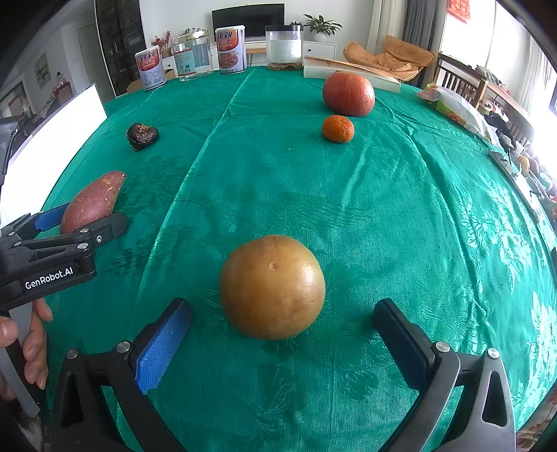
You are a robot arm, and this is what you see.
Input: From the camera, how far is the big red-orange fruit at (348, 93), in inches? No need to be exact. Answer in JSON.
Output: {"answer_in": 8}
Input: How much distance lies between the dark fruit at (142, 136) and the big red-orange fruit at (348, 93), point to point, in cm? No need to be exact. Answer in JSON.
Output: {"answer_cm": 24}
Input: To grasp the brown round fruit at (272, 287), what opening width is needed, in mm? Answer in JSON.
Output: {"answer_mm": 43}
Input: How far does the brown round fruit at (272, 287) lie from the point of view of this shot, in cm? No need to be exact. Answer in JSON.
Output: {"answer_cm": 7}
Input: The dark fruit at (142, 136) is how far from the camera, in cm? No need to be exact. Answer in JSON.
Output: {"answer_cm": 18}
